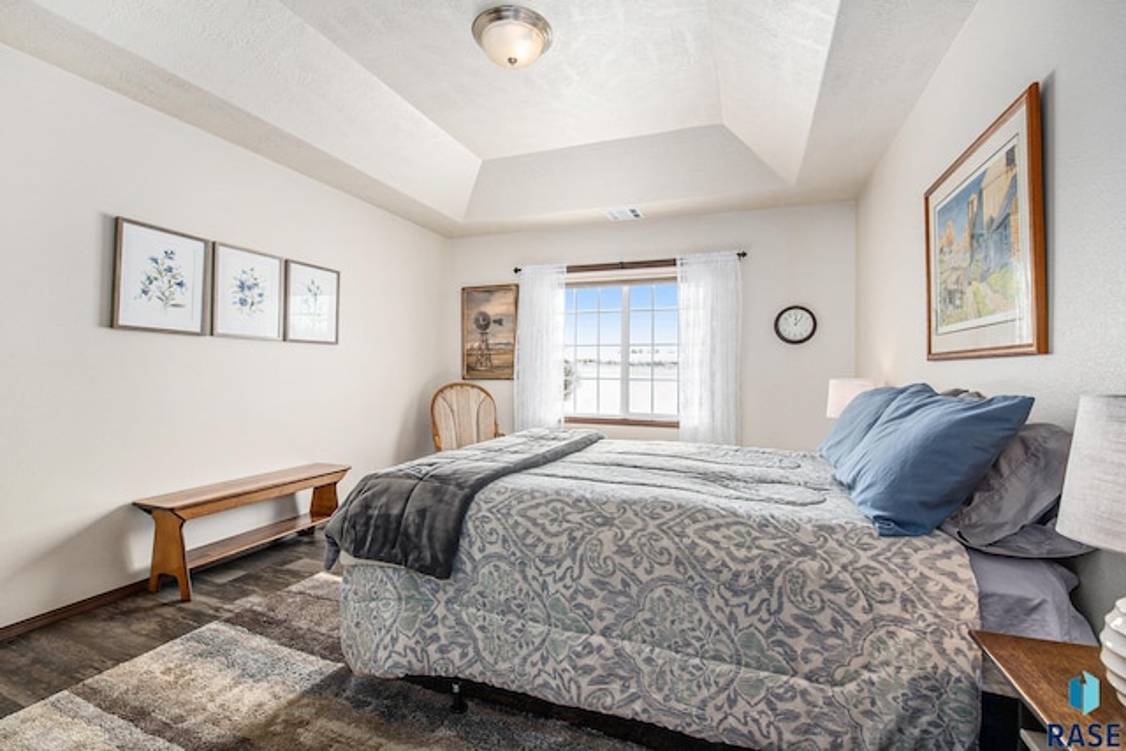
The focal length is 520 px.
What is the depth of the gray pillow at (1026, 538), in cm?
130.3
